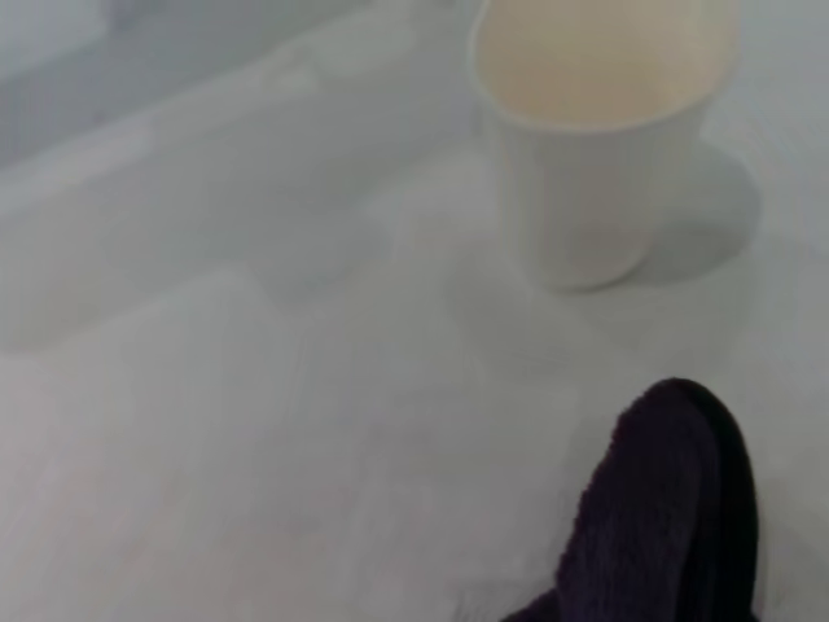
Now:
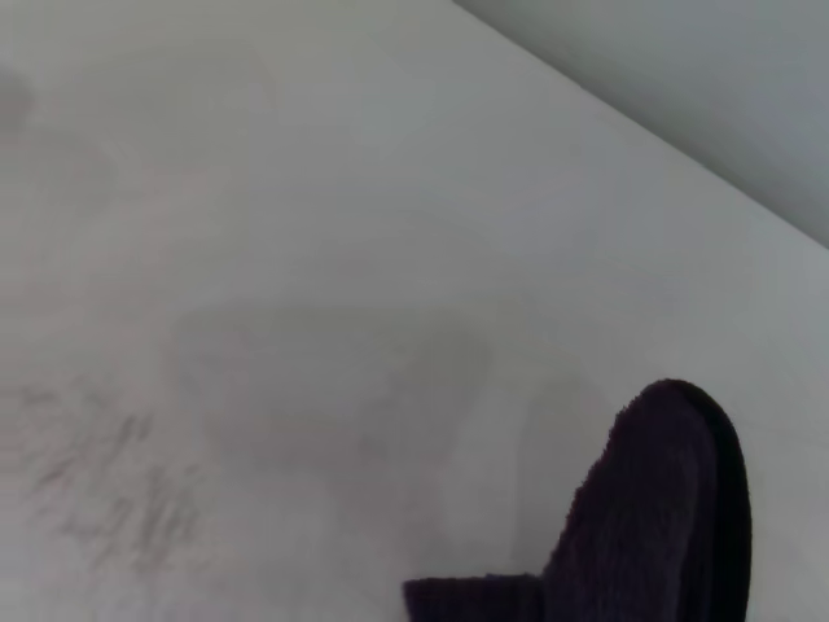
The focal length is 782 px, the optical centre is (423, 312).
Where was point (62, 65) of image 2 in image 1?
[773, 137]
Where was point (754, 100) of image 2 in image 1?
out of view
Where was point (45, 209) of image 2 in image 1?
[787, 319]
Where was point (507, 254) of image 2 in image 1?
out of view
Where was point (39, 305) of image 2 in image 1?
[797, 438]
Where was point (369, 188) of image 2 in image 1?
out of view
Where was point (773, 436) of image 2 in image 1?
out of view
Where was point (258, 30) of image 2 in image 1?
out of view
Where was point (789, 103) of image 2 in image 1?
out of view
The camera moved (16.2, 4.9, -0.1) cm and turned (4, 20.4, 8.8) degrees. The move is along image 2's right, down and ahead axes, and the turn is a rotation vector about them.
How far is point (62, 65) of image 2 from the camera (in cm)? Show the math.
Match in image 1: (773, 137)
Lens distortion: small
Without the rotation = (773, 137) rotated by (-4, -20.4, -8.8) degrees = (449, 179)
Parallax in x = 449 - 62 = 387 px
Pixels from centre = 449 - 423 = 26 px
Depth = (focal length * move right - pixels from centre * move ahead) / parallax = (782 * 16.2 - 26 * (-0.1)) / 387 = (12668.4 - (-2.6)) / 387 = 12671 / 387 = 32.7 cm
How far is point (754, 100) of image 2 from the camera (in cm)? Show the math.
Match in image 1: out of view, so can't triangulate
Depth by eye ≈ 34.2 cm
